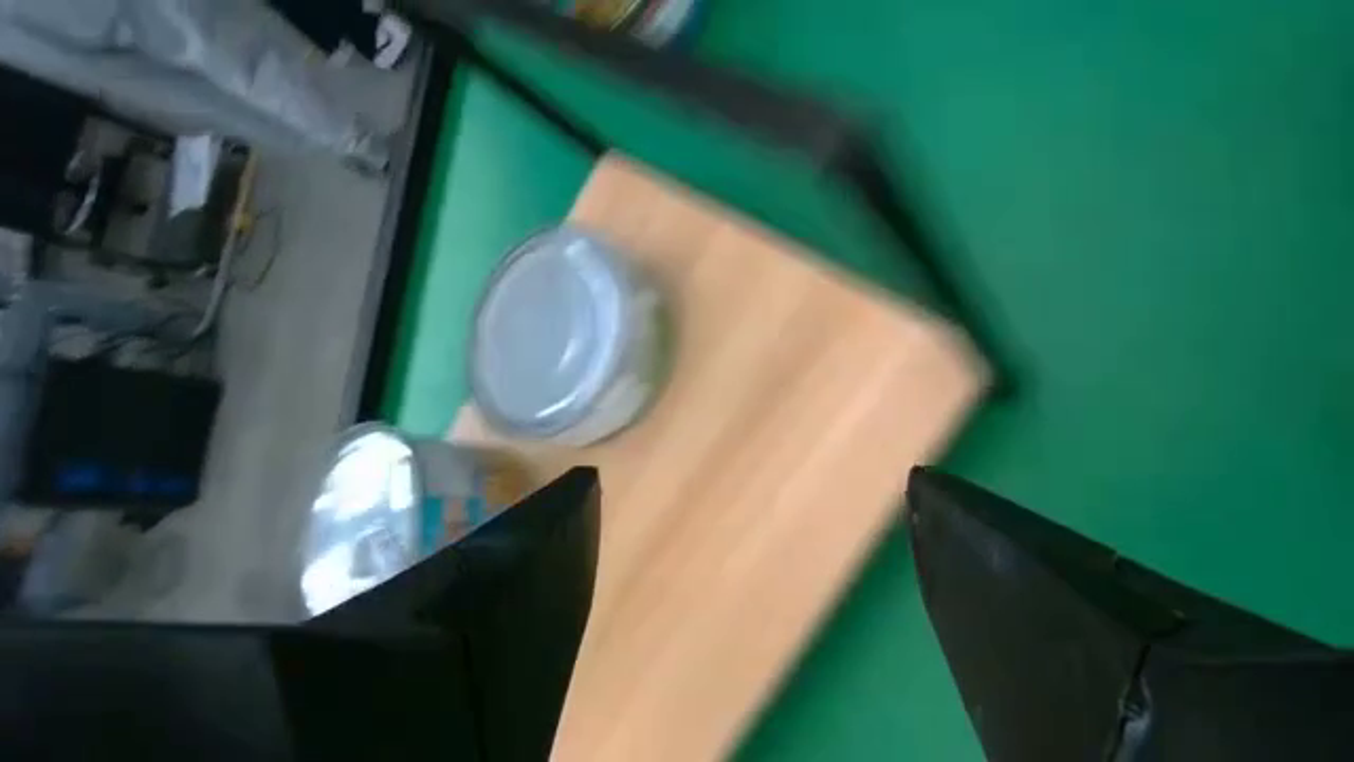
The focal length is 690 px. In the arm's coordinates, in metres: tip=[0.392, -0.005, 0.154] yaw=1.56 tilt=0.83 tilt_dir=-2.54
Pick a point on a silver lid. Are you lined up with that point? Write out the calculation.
Silver lid: at (553, 335)
Going straight down, the gripper lands at: (958, 553)
Error right in the picture ~ -0.123 m
Error up in the picture ~ 0.082 m
Picture right, in the arm's axes = (cos(yaw), sin(yaw)) = (cos(1.56), sin(1.56)) = (0.011, 1.000)
Picture up, in the arm's axes = (-sin(yaw), cos(yaw)) = (-1.000, 0.011)
Move = error right * picture right + error up * picture up = -0.123 * (0.011, 1.000) + 0.082 * (-1.000, 0.011) = (-0.083, -0.122) m
Target = tip + move = (0.392, -0.005) + (-0.083, -0.122) = (0.309, -0.127) m
Distance to move = sqrt((-0.083)**2 + (-0.122)**2) = 0.148 m
Lined up (within 0.02 m)? 0.148 >= 0.02, so no
